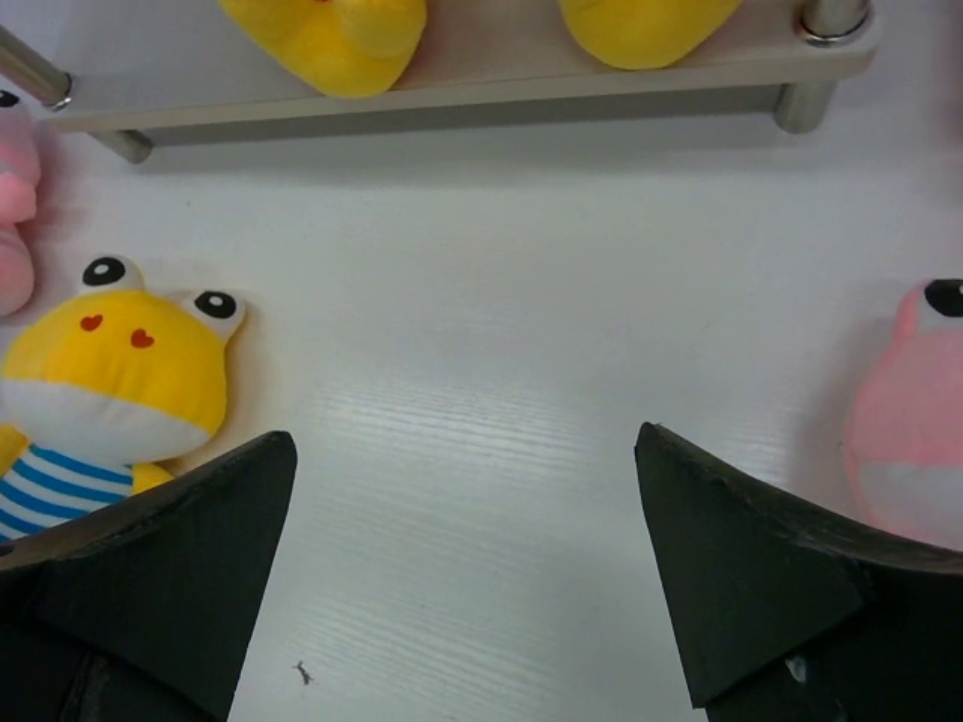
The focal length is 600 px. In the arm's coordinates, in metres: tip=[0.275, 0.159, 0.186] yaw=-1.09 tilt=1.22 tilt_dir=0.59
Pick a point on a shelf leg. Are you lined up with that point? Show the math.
Shelf leg: pixel (24, 66)
Where the gripper would land if lowered vertically: (571, 505)
Offset right in the picture ≈ -0.306 m
Offset up in the picture ≈ 0.267 m
Picture right, in the arm's axes = (cos(yaw), sin(yaw)) = (cos(-1.09), sin(-1.09)) = (0.462, -0.887)
Picture up, in the arm's axes = (-sin(yaw), cos(yaw)) = (0.887, 0.462)
Move = offset right × picture right + offset up × picture up = -0.306 × (0.462, -0.887) + 0.267 × (0.887, 0.462) = (0.095, 0.395) m
Target = tip + move = (0.275, 0.159) + (0.095, 0.395) = (0.370, 0.554) m
Length of the move = √(0.095² + 0.395²) = 0.406 m
Lined up (within 0.02 m)? 0.406 ≥ 0.02, so no
